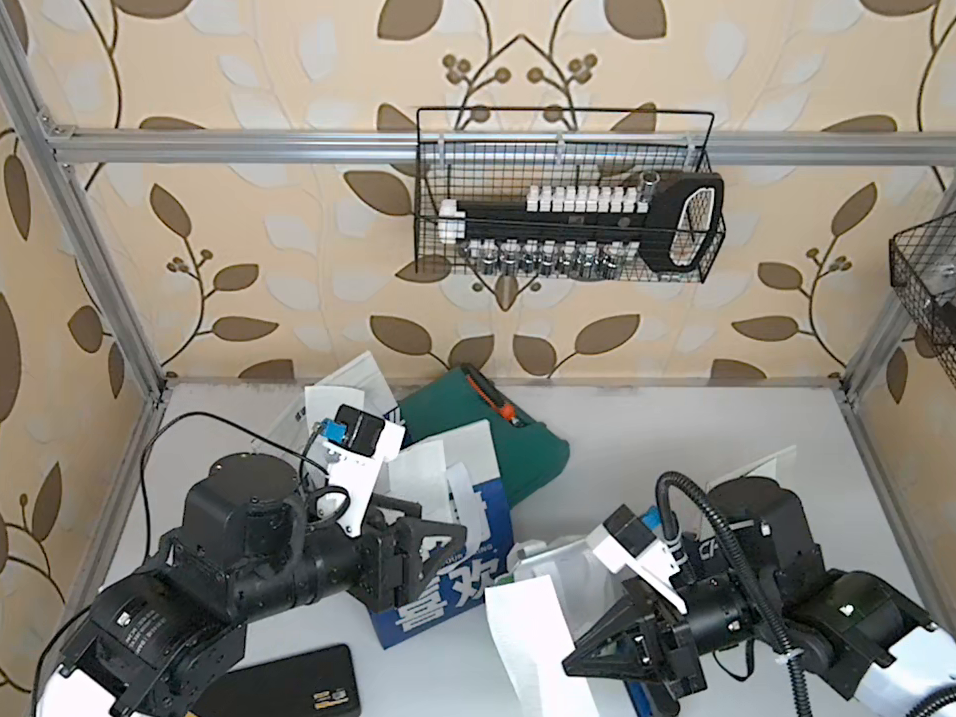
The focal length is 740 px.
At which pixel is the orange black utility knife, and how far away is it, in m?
(473, 375), 1.102 m
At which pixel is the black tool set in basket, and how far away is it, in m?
(673, 220), 0.856 m
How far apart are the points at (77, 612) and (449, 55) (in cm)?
87.5
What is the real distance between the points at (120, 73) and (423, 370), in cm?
57.9
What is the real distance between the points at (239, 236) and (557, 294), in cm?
47.7
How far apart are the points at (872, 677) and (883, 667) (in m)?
0.012
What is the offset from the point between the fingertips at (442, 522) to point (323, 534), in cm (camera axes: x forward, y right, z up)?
-9.2, -8.5, -0.1
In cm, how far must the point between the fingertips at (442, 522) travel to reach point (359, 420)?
14.2
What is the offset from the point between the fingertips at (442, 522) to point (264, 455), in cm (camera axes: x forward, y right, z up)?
-14.4, -11.5, 5.7
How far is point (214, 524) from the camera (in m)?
0.446
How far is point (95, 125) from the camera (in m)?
0.937
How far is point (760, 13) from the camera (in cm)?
83.3
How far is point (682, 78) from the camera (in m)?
0.887
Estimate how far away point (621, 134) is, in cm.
93.1
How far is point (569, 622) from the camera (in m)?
0.614
